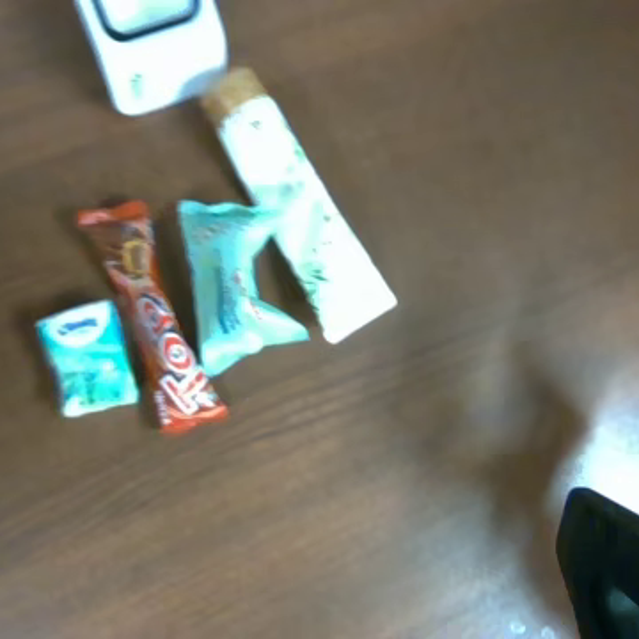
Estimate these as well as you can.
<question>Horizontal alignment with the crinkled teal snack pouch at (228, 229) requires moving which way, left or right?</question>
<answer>Left</answer>
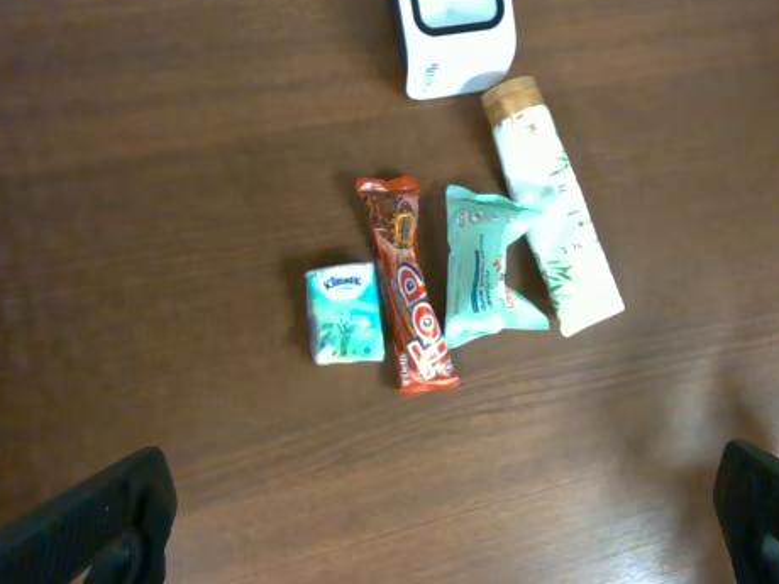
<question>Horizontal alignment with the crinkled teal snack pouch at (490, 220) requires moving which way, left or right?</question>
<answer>Right</answer>
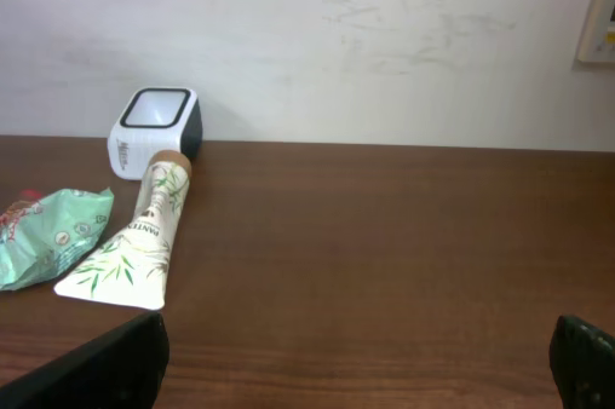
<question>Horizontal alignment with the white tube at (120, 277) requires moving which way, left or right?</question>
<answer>Left</answer>
